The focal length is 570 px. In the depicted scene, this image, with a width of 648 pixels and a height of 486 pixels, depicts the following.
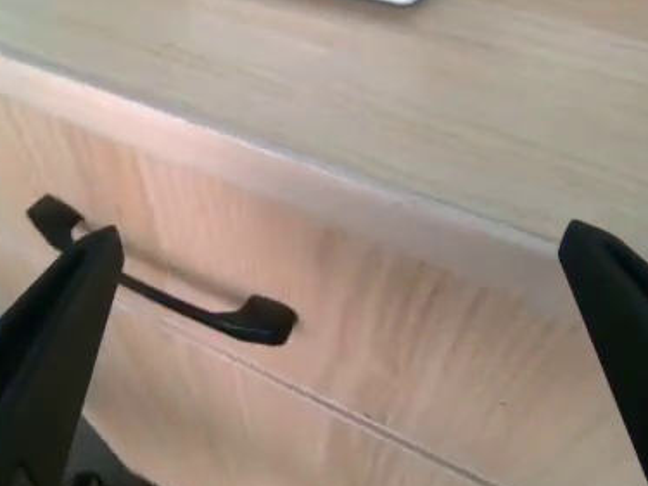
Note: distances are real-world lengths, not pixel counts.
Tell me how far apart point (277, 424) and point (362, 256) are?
208mm

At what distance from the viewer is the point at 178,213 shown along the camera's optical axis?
0.674 feet

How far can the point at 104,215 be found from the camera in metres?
0.23

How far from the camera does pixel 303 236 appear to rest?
0.18 metres

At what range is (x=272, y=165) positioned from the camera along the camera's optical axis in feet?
0.53

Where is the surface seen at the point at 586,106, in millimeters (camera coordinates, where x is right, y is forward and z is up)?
(80, 176, 41)

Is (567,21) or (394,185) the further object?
(567,21)

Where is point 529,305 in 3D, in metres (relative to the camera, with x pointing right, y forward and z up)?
(0.057, 0.159, -0.018)

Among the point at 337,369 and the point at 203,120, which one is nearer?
the point at 203,120

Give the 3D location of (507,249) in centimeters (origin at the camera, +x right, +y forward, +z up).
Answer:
(4.7, 14.7, -0.2)

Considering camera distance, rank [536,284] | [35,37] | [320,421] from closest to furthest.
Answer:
[536,284] → [35,37] → [320,421]

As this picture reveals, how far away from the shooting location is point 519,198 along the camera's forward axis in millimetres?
152

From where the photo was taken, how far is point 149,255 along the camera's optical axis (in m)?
0.24

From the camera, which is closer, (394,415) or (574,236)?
(574,236)

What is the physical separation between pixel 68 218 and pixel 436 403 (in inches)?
6.79

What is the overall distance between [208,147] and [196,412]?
294mm

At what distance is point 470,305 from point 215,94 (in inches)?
3.93

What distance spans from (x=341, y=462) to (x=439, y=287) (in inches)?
8.72

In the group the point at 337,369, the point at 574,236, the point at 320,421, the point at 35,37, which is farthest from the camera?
the point at 320,421

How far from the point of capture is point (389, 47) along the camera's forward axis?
0.19 metres

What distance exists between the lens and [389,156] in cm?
15.9

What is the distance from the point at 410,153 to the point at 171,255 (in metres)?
0.12

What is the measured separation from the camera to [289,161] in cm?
15.8
